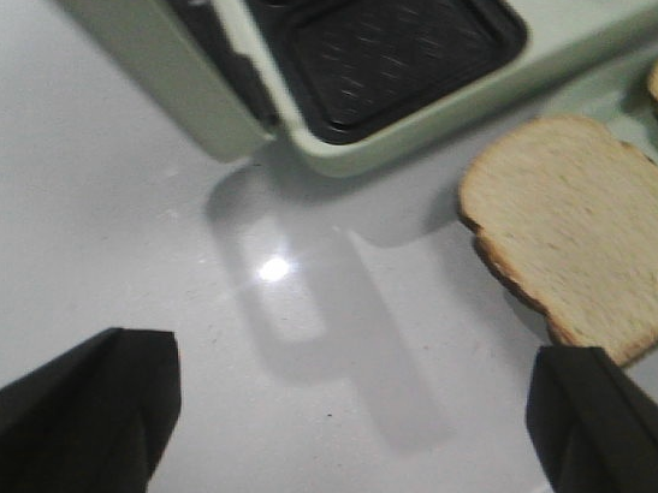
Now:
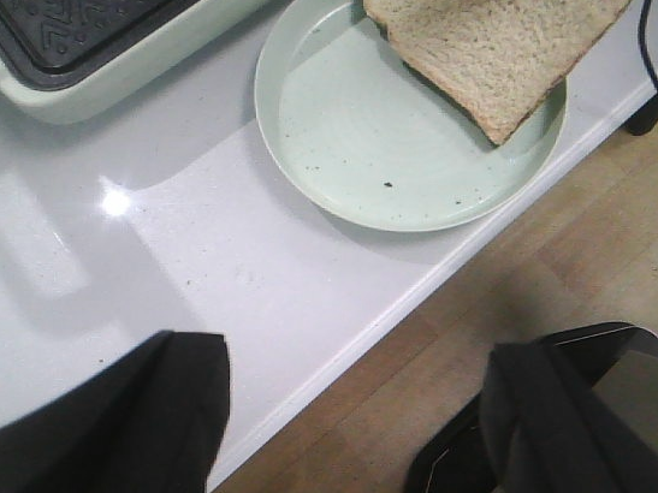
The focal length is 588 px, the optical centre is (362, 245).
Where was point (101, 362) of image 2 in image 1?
[329, 416]
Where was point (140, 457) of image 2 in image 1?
on the gripper
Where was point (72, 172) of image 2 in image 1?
[325, 224]
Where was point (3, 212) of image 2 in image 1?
[257, 252]
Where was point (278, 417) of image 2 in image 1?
out of view
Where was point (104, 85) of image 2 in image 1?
[382, 145]
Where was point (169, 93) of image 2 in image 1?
[425, 161]
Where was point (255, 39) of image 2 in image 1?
[517, 118]
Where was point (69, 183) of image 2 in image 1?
[321, 234]
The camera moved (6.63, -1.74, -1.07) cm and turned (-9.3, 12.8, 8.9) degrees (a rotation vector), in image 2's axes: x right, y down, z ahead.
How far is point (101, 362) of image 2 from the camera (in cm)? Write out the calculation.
Same point in image 1: (329, 416)
Lens distortion: small
With the camera's turn undone = (329, 416) rotated by (9.3, -12.8, -8.9) degrees = (217, 333)
Parallax in x = 217 − 101 = 116 px
Pixels from centre = 217 − 362 = -145 px
Depth = (focal length × move right − pixels from centre × move ahead) / parallax = (588 × 6.63 − (-145) × (-1.07)) / 116 = (3898.44 − 155.15) / 116 = 3743.29 / 116 = 32.3 cm
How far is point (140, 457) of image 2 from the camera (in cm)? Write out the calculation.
Same point in image 1: it moves with the camera, so can't triangulate
Depth by eye ≈ 8.0 cm
